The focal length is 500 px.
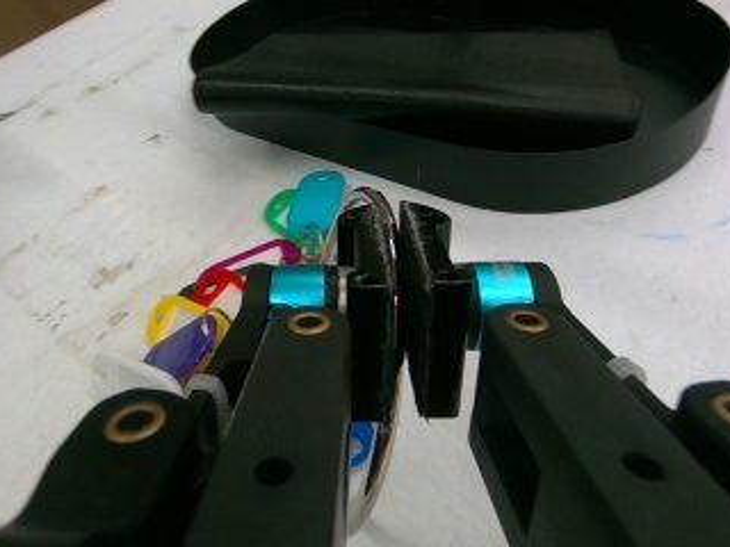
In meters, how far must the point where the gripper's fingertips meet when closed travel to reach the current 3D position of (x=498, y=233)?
0.102

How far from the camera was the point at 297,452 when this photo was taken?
0.168ft

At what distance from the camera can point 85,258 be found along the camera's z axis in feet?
0.784

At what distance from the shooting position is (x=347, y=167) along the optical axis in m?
0.246

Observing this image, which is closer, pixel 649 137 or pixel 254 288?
pixel 254 288

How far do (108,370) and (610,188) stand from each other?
0.657 feet

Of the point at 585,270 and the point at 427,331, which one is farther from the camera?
the point at 585,270

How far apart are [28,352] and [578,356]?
219mm

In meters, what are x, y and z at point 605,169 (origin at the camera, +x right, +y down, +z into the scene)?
(0.089, -0.038, 0.185)

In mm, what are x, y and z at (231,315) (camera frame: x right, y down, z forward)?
(-50, 16, 185)

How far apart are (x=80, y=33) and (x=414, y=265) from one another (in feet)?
1.764

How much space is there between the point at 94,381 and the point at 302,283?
0.456 ft

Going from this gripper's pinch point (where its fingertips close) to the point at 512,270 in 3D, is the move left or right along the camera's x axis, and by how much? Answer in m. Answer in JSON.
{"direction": "right", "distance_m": 0.022}

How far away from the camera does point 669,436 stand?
5.4cm

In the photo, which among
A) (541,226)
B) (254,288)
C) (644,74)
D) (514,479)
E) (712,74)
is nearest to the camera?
(514,479)

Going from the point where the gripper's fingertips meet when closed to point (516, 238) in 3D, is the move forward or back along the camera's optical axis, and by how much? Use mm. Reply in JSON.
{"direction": "forward", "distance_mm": 84}

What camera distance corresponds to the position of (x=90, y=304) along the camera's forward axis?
216 millimetres

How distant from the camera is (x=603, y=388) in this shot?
62 millimetres

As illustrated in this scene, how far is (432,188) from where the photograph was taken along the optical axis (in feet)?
0.716

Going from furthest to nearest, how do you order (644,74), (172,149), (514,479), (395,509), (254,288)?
(172,149) → (644,74) → (395,509) → (254,288) → (514,479)

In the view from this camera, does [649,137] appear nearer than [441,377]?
No

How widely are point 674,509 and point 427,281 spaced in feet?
0.158

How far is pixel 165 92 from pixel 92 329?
0.210 m

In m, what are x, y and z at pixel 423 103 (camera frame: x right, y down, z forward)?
(0.024, -0.070, 0.203)

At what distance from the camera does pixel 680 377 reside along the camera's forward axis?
149mm

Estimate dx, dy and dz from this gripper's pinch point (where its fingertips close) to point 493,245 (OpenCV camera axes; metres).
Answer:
(0.045, -0.018, 0.084)

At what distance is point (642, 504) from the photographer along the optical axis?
0.046m
